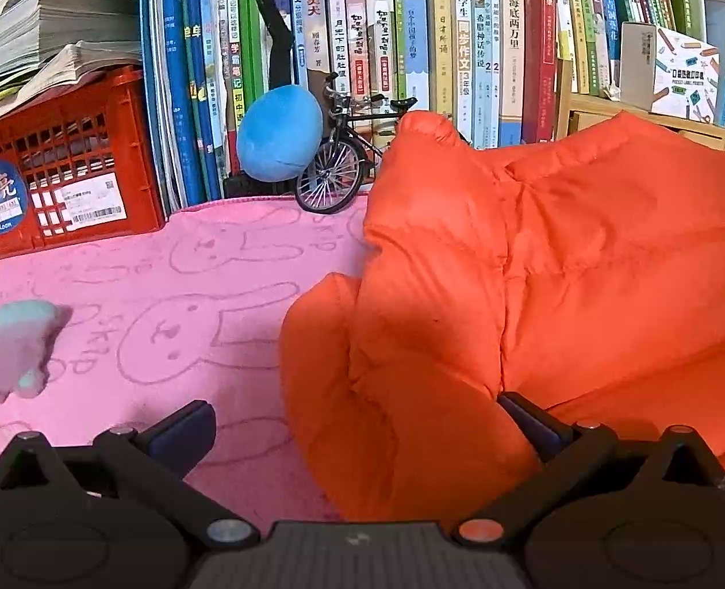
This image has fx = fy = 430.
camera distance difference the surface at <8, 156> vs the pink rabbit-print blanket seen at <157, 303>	3.7 cm.
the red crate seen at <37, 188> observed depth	29.7 cm.
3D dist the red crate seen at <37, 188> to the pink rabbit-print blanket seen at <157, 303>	20.6 cm.
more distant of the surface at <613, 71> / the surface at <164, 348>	The surface at <613, 71>.
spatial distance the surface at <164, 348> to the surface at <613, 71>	50.4 cm.
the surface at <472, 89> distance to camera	36.3 cm.
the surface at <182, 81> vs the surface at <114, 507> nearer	The surface at <114, 507>.
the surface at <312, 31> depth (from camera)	31.2 cm.
